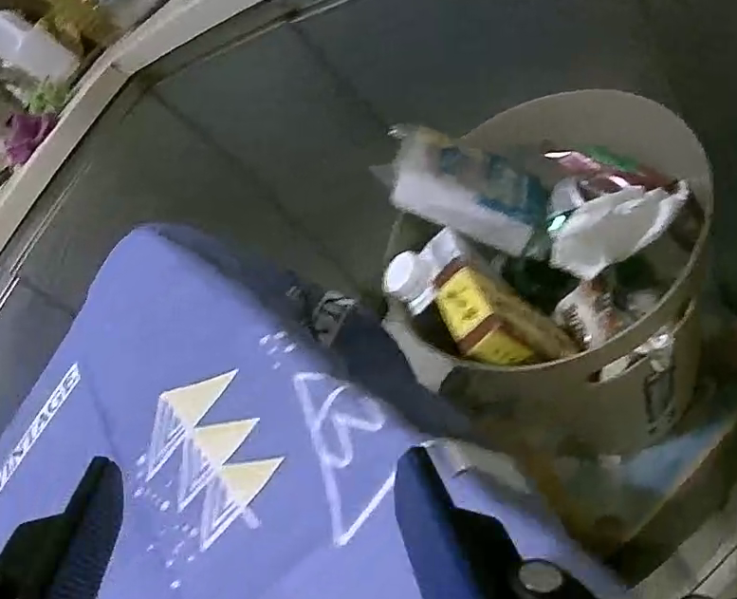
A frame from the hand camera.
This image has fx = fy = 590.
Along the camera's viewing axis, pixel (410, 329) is 344 millimetres out.
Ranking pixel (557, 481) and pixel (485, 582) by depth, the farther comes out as pixel (557, 481).
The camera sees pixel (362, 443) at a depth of 272 millimetres.
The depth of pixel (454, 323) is 302 millimetres.
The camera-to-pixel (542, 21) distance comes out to 449 millimetres.
